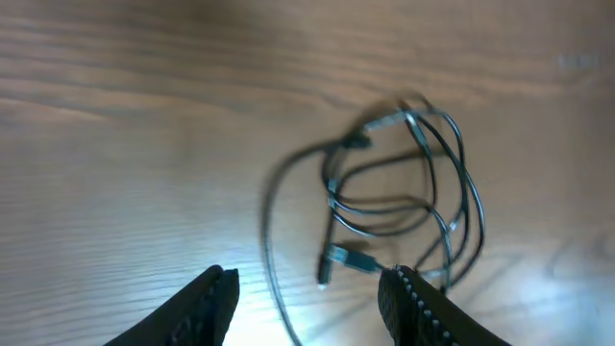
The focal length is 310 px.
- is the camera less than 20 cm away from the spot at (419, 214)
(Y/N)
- N.
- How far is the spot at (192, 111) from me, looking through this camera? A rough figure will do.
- Approx. 24 cm.
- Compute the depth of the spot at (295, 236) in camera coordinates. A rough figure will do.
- Approx. 27 cm.
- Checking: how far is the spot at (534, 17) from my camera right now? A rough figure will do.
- Approx. 36 cm.
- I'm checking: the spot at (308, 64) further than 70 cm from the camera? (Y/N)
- N.
